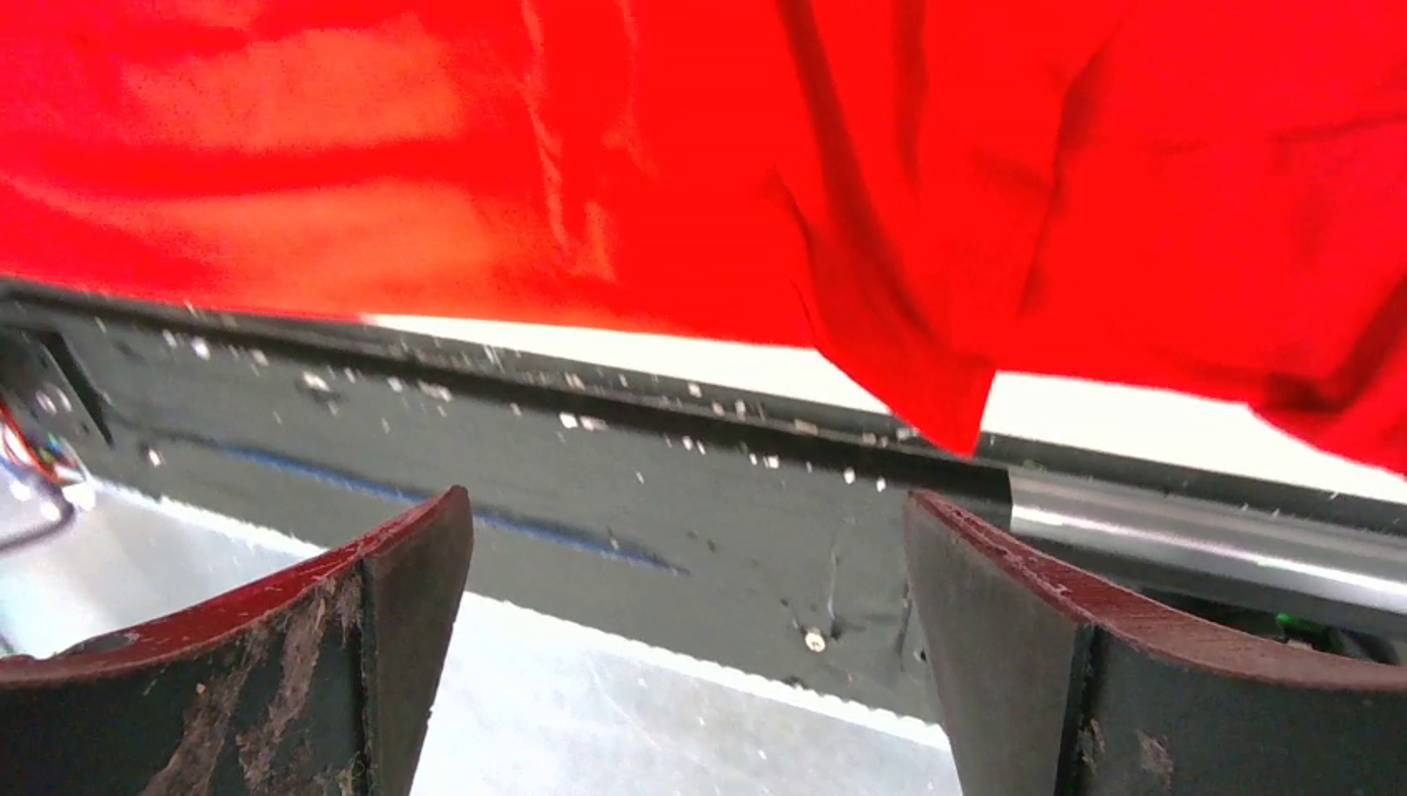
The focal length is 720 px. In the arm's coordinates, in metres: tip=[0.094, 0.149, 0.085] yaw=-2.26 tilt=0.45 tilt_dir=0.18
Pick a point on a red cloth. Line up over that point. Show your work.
Red cloth: at (949, 189)
Going straight down, the gripper lands at: (780, 338)
Offset right in the image ≈ 0.038 m
Offset up in the image ≈ 0.048 m
Image right, in the arm's axes = (cos(yaw), sin(yaw)) = (cos(-2.26), sin(-2.26)) = (-0.636, -0.772)
Image up, in the arm's axes = (-sin(yaw), cos(yaw)) = (0.772, -0.636)
Move = offset right × image right + offset up × image up = 0.038 × (-0.636, -0.772) + 0.048 × (0.772, -0.636) = (0.013, -0.060) m
Goal = tip + move = (0.094, 0.149) + (0.013, -0.060) = (0.107, 0.089) m
Length of the move = √(0.013² + (-0.060)²) = 0.061 m
Already lined up (within 0.02 m)? 0.061 ≥ 0.02, so no
